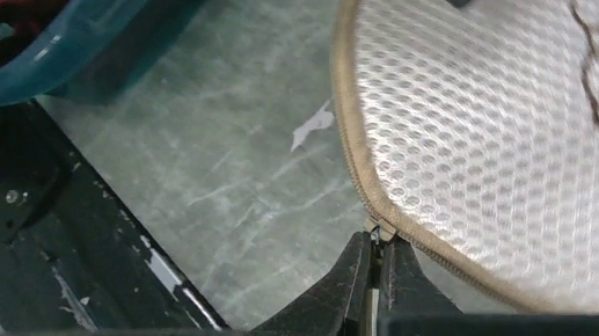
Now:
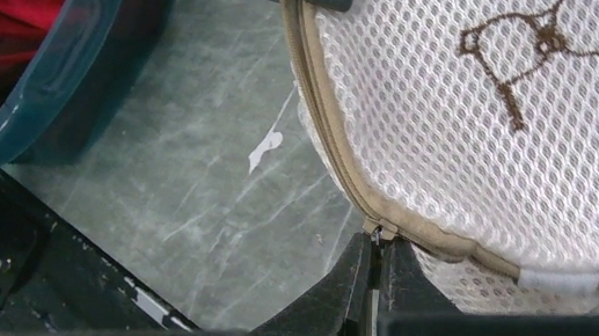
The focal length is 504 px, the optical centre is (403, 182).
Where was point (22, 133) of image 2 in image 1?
[59, 67]
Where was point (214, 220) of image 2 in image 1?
[245, 194]
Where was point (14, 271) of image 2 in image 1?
[29, 205]
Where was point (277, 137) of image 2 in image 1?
[327, 117]
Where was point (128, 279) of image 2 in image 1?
[144, 239]
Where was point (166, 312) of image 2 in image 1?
[178, 281]
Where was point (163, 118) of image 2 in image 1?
[208, 74]
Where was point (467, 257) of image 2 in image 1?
out of view
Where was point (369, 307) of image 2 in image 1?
on the gripper
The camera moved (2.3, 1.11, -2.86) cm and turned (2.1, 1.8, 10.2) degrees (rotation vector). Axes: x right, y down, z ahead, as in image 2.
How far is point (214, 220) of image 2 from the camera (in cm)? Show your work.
In image 1: (245, 194)
Lens distortion: small
With the camera's turn undone = (245, 194) rotated by (-2.1, -1.8, -10.2) degrees = (233, 242)
Shift in y = 242 - 220 = 22 px
Pixels from centre = 242 - 182 = 60 px
Depth = (focal length * move down - pixels from centre * move ahead) / shift = (504 * 1.11 - 60 * (-2.86)) / 22 = (559.44 - (-171.6)) / 22 = 731.04 / 22 = 33.2 cm
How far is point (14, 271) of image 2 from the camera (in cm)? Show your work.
In image 1: (29, 205)
Lens distortion: small
With the camera's turn undone = (29, 205) rotated by (-2.1, -1.8, -10.2) degrees = (14, 294)
Shift in y = 294 - 271 = 23 px
Pixels from centre = 294 - 182 = 112 px
Depth = (focal length * move down - pixels from centre * move ahead) / shift = (504 * 1.11 - 112 * (-2.86)) / 23 = (559.44 - (-320.32)) / 23 = 879.76 / 23 = 38.3 cm
